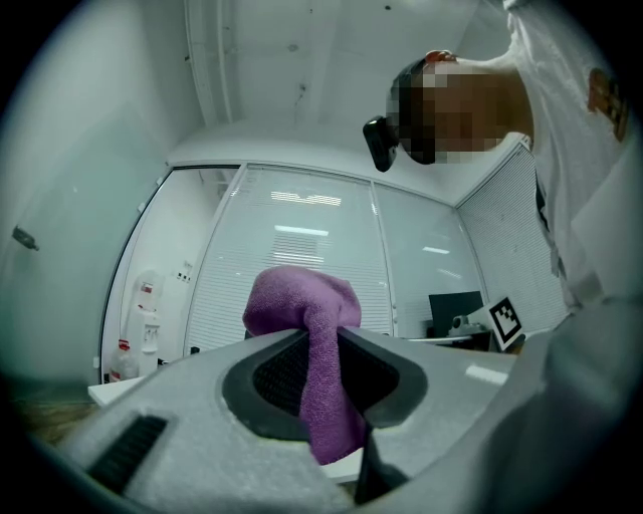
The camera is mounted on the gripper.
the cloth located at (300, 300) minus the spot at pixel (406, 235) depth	-108.0 cm
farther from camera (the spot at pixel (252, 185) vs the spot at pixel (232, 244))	the spot at pixel (252, 185)
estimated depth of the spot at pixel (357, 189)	133.8 cm
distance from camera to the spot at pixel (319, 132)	161.6 cm
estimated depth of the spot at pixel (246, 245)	92.1 cm
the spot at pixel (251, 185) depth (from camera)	114.9 cm
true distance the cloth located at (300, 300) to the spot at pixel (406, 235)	132.2 cm
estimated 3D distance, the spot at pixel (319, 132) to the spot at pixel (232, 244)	174.3 cm
